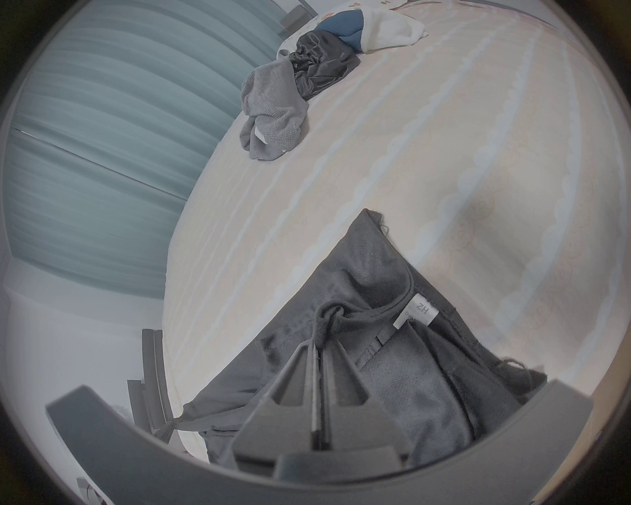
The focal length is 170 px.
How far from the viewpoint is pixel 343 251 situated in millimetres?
144

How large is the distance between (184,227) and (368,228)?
1.003m

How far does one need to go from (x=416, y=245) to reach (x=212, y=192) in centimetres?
63.1

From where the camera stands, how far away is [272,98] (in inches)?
8.60

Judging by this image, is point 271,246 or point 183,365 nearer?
point 271,246

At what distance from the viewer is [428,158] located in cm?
12.2

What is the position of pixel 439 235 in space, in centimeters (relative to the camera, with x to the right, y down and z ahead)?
(9.2, -1.3, 10.8)

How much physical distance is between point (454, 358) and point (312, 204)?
7.56 inches

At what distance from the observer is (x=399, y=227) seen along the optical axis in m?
0.129

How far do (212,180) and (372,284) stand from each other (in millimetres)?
744

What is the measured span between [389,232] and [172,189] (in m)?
1.653

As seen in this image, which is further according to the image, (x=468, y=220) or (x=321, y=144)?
(x=321, y=144)

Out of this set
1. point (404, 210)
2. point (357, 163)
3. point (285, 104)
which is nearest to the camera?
point (404, 210)

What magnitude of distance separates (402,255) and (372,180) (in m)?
0.081

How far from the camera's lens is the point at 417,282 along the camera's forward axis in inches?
4.20

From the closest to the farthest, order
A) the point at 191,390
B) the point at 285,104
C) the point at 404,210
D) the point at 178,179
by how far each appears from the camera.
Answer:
1. the point at 404,210
2. the point at 285,104
3. the point at 191,390
4. the point at 178,179

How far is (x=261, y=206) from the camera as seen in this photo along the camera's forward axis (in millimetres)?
268

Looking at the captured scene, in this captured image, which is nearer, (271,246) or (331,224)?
(331,224)

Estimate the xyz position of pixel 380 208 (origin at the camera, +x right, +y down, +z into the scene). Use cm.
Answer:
(5.8, -3.9, 14.3)

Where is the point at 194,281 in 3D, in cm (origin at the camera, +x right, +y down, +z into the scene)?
(-34.4, 8.4, 42.0)

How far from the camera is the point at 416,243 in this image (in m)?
0.118

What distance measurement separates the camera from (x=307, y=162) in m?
0.224

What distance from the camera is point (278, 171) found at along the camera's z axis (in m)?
0.264
